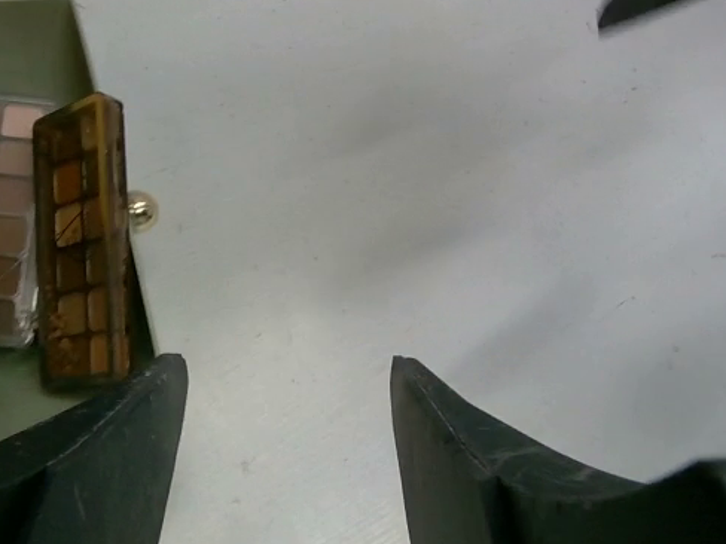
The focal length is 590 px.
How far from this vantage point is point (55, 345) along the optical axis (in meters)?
0.253

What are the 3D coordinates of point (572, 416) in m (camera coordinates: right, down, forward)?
(0.141, 0.099, 0.404)

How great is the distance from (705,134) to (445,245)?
0.980 ft

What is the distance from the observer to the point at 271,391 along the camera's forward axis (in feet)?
1.119

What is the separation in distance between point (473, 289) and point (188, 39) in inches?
10.50

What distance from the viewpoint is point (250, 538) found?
12.13 inches

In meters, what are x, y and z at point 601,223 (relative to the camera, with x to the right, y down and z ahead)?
(0.185, -0.037, 0.475)

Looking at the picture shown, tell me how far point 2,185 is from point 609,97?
0.478 meters

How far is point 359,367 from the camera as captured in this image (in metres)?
0.365

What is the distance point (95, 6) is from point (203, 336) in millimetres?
247

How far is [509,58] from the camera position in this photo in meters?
0.508

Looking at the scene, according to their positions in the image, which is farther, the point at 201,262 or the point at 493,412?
the point at 493,412

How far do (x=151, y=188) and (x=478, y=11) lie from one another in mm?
324

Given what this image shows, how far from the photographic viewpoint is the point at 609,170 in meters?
0.499

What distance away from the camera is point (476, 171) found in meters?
0.453

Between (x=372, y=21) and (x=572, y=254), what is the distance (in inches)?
9.39

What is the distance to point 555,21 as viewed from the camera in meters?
0.544

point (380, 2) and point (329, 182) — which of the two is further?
point (380, 2)

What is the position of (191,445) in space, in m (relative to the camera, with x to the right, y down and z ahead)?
(-0.096, 0.097, 0.315)

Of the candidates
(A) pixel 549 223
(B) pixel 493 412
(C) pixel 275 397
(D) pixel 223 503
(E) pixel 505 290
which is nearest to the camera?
(D) pixel 223 503

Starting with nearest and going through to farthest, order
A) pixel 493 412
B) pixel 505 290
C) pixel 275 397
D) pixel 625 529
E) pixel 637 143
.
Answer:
1. pixel 625 529
2. pixel 275 397
3. pixel 493 412
4. pixel 505 290
5. pixel 637 143

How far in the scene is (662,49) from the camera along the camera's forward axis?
57.8cm

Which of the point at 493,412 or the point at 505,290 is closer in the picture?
the point at 493,412
